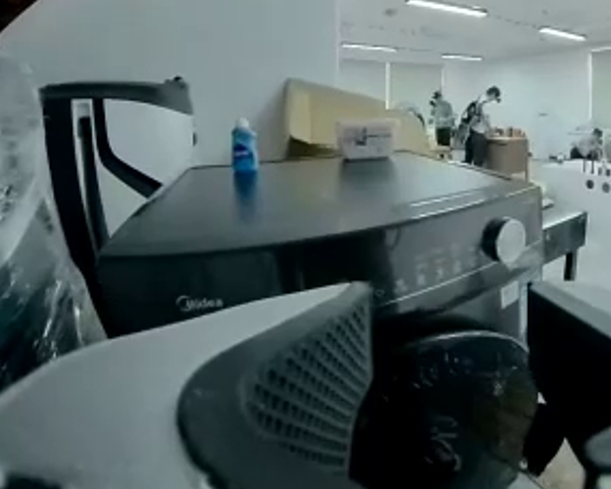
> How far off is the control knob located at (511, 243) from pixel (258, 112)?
About 151.7 cm.
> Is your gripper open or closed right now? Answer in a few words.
It looks open.
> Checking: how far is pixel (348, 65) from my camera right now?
About 487.6 cm.
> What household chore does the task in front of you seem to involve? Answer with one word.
Laundry
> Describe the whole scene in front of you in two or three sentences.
A dark Midea appliance with a round silver dial stands in front of me, with a blue bottle, a small whitish box and a piece of cardboard on or just behind its top. Clear plastic wrapping is at the left, and parts of a gripper fill the foreground. Behind it is a bright white room with ceiling lights, where a few people are standing or working in the distance.
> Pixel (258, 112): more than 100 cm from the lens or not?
Yes.
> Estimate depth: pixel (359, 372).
About 12.0 cm.
